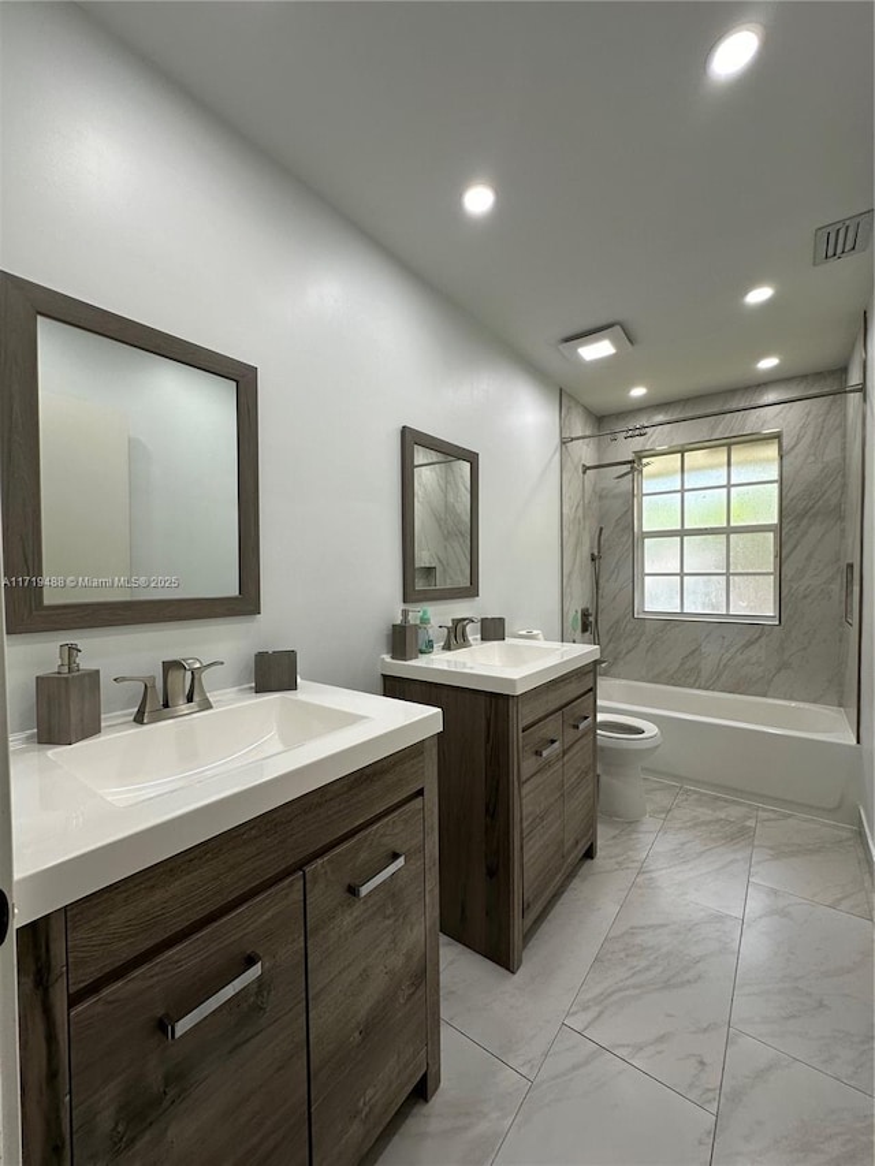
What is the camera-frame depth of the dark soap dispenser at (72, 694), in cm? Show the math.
Edges: (67, 642), (69, 745)
Real size across the line of sight ≈ 20.2 cm
Size in pixels = √((69 - 67)² + (745 - 642)²) = 103 px
Focal length ≈ 490 px
Depth = focal length × real size / size in pixels = 490 × 20.2 / 103 = 96.1 cm
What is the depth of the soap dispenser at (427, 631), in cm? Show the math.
Edges: (424, 608), (427, 654)
Real size across the line of sight ≈ 18.5 cm
Size in pixels = √((427 - 424)² + (654 - 608)²) = 46 px
Depth = focal length × real size / size in pixels = 490 × 18.5 / 46 = 197.1 cm
